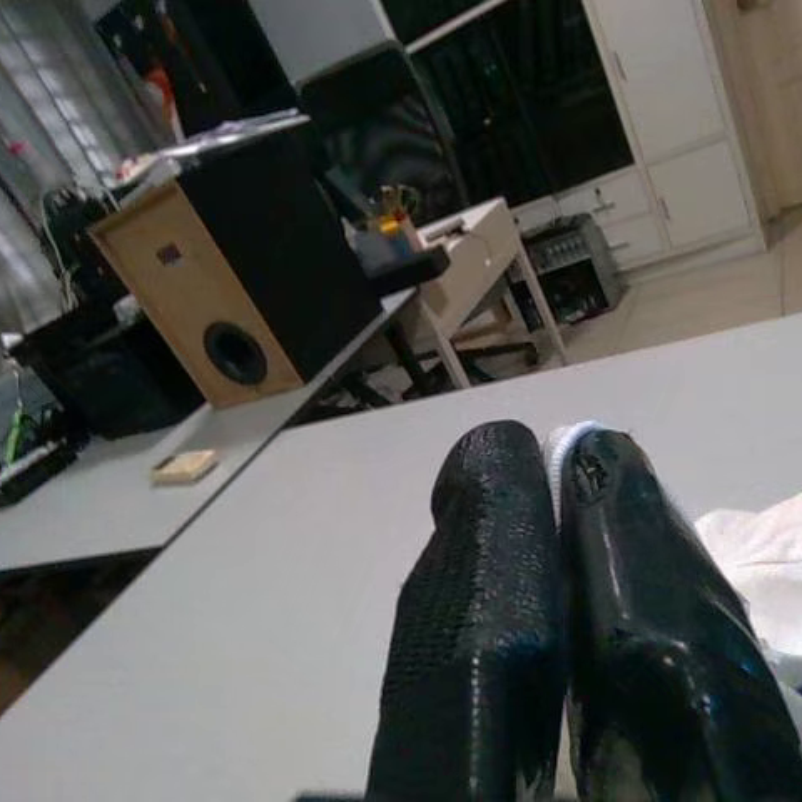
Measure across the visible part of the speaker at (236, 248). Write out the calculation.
True size ≈ 32.9 cm
Endpoints: (188, 169), (313, 375)
Apparent size = √((313 - 188)² + (375 - 169)²) = 241 px
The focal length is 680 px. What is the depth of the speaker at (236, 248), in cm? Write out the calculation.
Depth = focal length × true size / apparent size = 680 × 32.9 / 241 = 92.8 cm
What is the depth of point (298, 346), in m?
1.021
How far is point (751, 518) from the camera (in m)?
0.399
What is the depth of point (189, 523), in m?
0.798
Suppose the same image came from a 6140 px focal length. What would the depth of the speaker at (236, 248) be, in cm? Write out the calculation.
Depth = focal length × true size / apparent size = 6140 × 32.9 / 241 = 838.2 cm
